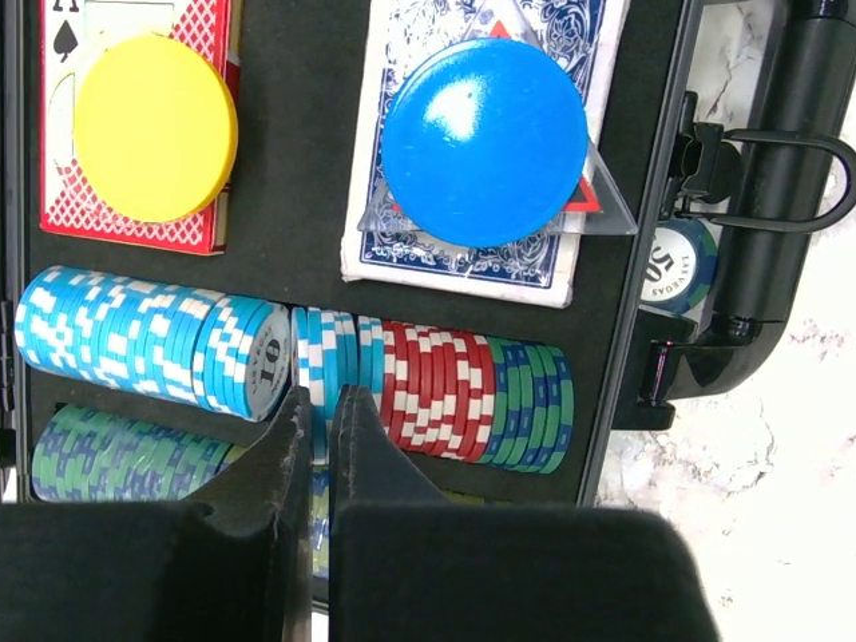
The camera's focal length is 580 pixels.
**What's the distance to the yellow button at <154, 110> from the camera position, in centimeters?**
about 15.8 cm

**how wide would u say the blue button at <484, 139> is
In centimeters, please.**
about 4.9 cm

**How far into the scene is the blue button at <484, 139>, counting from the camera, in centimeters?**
about 14.1 cm

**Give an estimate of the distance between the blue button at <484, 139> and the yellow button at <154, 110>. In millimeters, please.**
about 90 mm

